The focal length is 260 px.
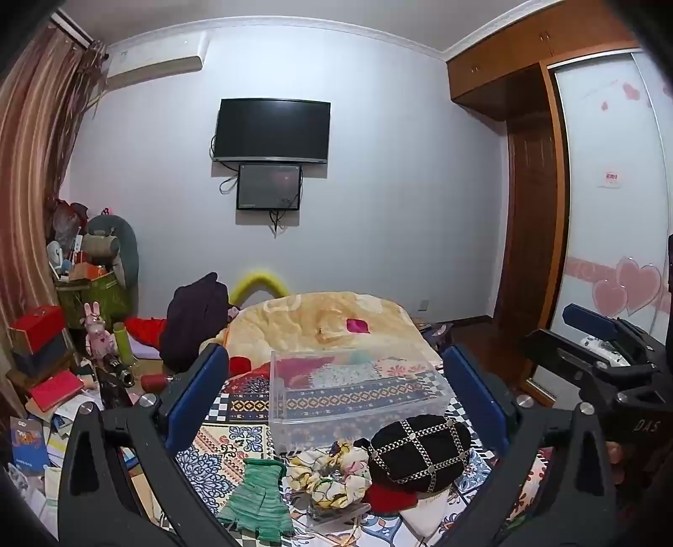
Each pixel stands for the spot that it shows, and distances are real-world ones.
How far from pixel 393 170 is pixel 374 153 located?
0.187m

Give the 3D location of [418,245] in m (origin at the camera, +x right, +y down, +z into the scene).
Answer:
(0.623, -0.198, 1.915)

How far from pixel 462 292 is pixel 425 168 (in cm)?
113.1

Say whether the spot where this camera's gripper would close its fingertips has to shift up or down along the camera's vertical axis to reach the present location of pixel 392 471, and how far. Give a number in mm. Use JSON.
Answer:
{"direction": "down", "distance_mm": 180}

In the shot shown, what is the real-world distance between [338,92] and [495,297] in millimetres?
2292

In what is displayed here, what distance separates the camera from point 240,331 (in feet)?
2.783

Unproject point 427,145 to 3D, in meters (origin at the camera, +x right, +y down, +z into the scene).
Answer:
(0.698, -0.976, 1.752)

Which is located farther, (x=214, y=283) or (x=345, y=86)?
(x=345, y=86)

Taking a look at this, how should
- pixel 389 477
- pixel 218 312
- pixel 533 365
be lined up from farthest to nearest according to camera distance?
pixel 533 365 → pixel 218 312 → pixel 389 477

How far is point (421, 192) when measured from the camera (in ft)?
5.981

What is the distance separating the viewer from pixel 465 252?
80.93 inches

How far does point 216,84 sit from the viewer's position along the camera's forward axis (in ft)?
4.195

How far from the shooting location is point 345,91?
1.511 m

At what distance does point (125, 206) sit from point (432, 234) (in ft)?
7.522

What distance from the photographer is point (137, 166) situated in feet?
4.148

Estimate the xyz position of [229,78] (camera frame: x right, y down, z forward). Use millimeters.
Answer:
(-738, -1327, 1289)

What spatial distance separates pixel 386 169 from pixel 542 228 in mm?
1387

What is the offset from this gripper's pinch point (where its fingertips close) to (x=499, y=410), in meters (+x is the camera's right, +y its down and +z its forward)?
(0.051, 0.008, -0.070)

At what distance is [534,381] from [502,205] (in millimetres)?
1640

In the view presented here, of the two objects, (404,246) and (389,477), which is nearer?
(389,477)

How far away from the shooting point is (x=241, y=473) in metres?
0.239

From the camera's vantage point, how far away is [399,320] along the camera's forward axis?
3.319 feet

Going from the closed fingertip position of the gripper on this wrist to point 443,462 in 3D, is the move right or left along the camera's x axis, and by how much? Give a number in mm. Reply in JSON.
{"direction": "right", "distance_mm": 117}

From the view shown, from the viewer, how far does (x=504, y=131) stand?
6.153ft

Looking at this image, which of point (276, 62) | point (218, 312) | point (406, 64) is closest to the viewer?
point (218, 312)

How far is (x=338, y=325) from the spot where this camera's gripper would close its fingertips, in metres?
0.805
